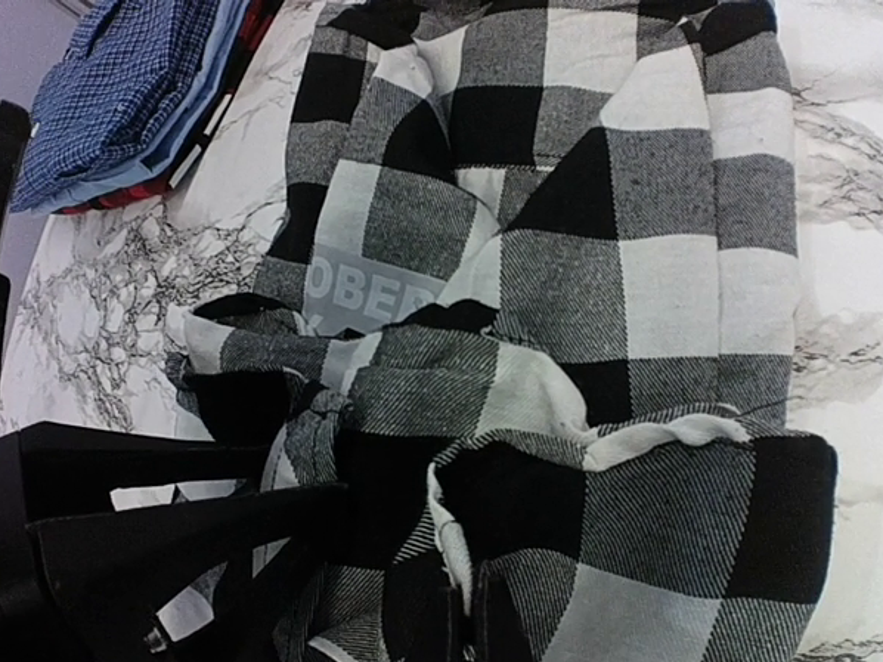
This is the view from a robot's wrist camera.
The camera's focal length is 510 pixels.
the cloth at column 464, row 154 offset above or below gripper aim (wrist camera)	0.073 m up
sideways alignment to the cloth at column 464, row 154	0.007 m to the right
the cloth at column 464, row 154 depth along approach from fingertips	0.148 m
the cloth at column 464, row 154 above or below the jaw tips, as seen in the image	above
